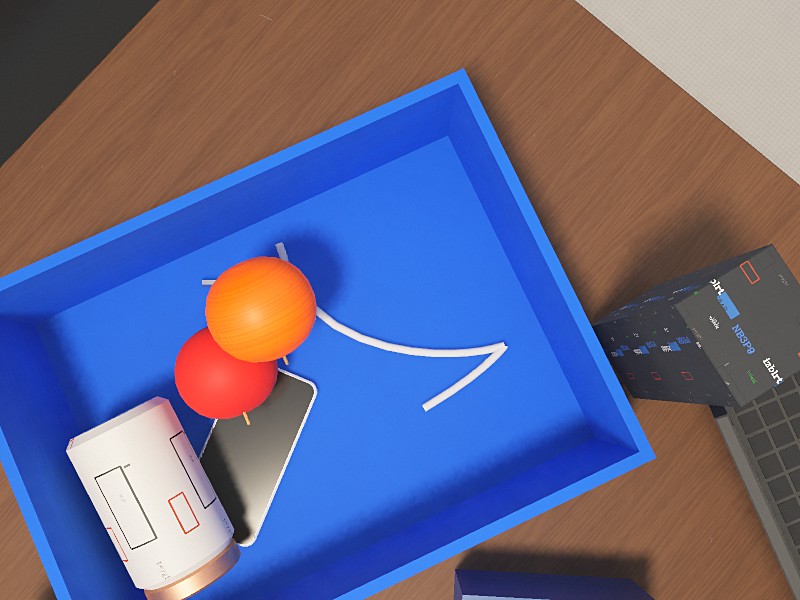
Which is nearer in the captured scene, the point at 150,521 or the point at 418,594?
the point at 150,521

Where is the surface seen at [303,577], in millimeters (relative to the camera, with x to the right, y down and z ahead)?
(-78, 225, 618)

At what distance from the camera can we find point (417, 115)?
566 millimetres

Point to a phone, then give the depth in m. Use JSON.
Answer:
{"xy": [256, 453], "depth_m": 0.620}

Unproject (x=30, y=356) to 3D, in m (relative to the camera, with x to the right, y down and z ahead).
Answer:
(-0.293, 0.045, 0.604)

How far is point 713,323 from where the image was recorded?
0.438 meters

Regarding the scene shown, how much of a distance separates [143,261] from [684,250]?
1.471ft

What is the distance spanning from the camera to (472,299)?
25.22 inches

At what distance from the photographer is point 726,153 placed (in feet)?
2.154

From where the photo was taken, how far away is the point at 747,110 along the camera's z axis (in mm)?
1344

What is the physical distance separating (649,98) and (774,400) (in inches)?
10.83

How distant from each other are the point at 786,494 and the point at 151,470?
1.624ft

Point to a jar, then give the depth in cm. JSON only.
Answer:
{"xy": [156, 501], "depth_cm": 53.6}

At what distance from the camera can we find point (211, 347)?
0.555m

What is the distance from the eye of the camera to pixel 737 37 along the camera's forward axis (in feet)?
4.455

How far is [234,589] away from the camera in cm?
61.7

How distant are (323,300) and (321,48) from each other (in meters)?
0.222

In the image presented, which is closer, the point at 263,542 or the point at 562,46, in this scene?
the point at 263,542
